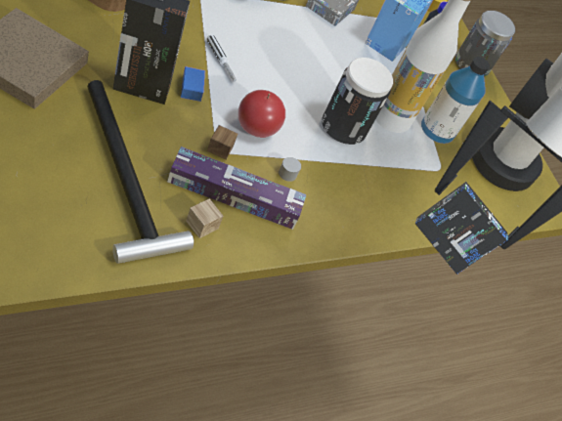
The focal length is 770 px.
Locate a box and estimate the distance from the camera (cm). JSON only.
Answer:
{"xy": [237, 188], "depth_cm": 117.6}

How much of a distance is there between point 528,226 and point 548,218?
0.024 metres

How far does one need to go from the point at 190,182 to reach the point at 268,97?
0.195m

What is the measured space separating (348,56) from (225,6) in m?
0.251

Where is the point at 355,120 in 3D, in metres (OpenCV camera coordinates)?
(0.124, -0.150, 1.294)

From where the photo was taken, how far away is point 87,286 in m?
1.054

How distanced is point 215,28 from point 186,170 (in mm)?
376

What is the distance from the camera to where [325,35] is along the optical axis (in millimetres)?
1505

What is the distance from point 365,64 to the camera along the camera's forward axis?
1276 mm

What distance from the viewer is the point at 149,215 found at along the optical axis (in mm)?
1121

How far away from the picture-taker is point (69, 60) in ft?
4.088

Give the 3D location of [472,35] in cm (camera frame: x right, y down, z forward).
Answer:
(37.4, -34.1, 151.0)

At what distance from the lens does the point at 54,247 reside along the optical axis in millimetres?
1075

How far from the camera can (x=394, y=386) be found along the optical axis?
2181 millimetres

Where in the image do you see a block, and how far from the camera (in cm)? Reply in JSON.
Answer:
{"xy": [193, 84], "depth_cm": 129.7}

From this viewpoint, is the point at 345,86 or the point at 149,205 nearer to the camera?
the point at 149,205

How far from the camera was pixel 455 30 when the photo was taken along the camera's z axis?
1.242m
